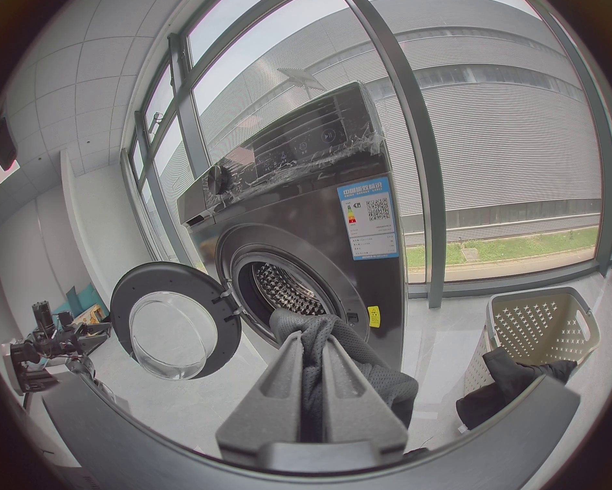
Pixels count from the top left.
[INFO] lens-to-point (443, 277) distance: 650 millimeters
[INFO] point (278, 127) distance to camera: 217 millimeters
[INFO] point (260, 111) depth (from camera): 863 millimeters
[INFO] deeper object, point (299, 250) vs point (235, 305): point (235, 305)
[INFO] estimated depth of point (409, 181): 668 millimeters
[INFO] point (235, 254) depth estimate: 413 millimeters
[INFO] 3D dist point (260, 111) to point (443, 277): 1379 millimeters
